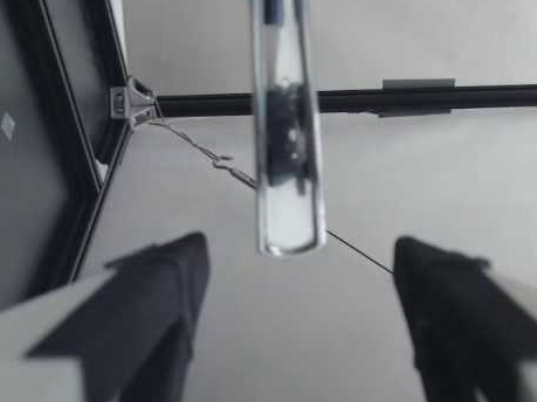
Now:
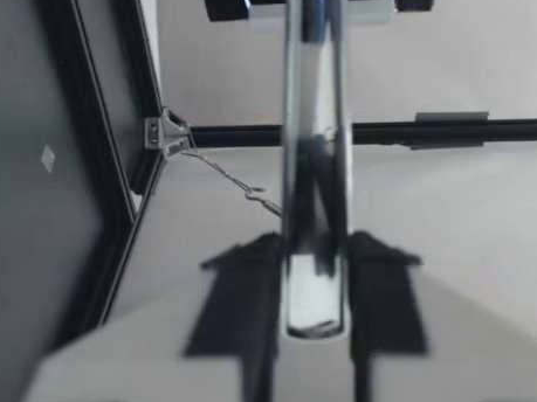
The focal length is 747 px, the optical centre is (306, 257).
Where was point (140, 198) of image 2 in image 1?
[106, 168]
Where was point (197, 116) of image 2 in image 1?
[162, 86]
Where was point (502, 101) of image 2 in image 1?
[469, 67]
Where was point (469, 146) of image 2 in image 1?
[437, 113]
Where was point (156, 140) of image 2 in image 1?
[122, 110]
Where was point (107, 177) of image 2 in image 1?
[71, 146]
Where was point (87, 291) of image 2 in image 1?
[53, 262]
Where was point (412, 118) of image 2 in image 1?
[379, 86]
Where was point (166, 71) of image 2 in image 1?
[131, 40]
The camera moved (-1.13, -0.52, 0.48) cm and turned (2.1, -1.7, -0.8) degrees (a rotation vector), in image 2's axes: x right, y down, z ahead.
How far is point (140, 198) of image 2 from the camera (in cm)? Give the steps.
In image 1: (106, 168)
Lens distortion: small
Without the rotation = (106, 168) rotated by (-2.1, 1.7, 0.8) degrees = (131, 194)
Parallax in x = 131 − 140 = -9 px, too small to triangulate
Estimated depth ≈ 84.7 cm
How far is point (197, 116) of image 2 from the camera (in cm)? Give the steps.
In image 1: (162, 86)
Lens distortion: small
Without the rotation = (162, 86) rotated by (-2.1, 1.7, 0.8) degrees = (188, 114)
Parallax in x = 188 − 197 = -9 px, too small to triangulate
Estimated depth ≈ 100.1 cm
